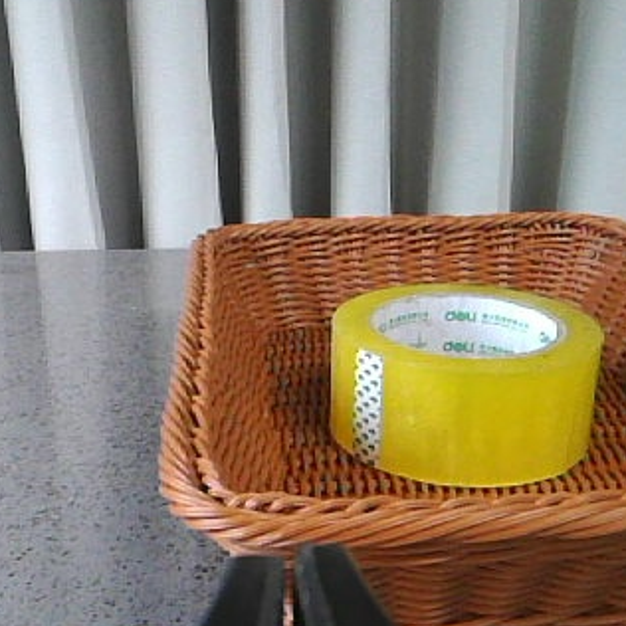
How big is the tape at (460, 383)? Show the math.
Physical span ≈ 10.5 cm
Edges: (331, 377), (592, 392)
Span in the image = √((592 - 331)² + (392 - 377)²) = 261 px
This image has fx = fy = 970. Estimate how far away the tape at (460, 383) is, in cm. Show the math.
Distance from the camera = focal length × physical span / span in the image = 970 × 10.5 / 261 = 39.0 cm
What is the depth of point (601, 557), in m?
0.272
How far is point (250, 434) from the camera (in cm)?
37.8
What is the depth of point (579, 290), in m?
0.547
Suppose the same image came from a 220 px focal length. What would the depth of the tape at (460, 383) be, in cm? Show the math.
Distance from the camera = focal length × physical span / span in the image = 220 × 10.5 / 261 = 8.9 cm
